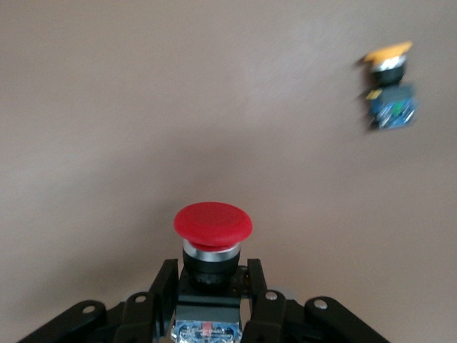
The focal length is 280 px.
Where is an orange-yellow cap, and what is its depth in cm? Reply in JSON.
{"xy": [378, 56], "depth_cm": 27.4}
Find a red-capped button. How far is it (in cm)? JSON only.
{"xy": [213, 226], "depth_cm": 13.4}
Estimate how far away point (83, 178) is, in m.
0.333
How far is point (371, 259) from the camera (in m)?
0.349
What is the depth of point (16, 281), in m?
0.369
